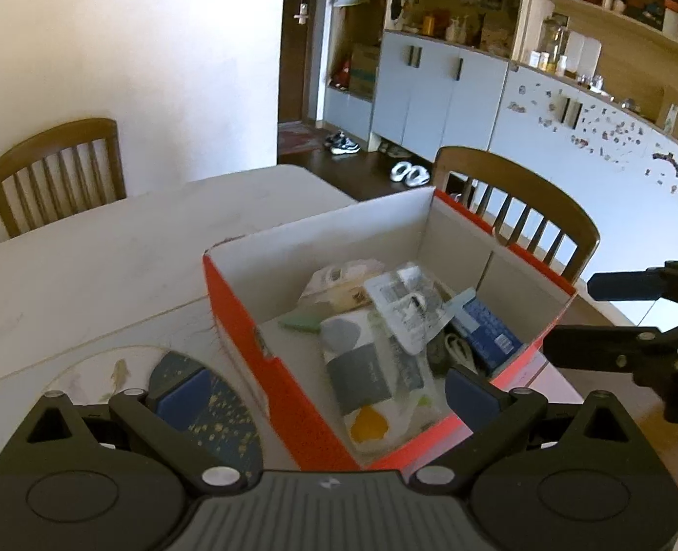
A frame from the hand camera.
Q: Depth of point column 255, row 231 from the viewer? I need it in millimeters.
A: 512 mm
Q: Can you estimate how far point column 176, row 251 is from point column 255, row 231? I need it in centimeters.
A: 11.7 cm
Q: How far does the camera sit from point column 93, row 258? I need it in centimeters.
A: 43.0 cm
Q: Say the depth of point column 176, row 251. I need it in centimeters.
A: 46.0 cm
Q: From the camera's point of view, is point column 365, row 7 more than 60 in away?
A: yes
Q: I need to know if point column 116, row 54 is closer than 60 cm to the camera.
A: no
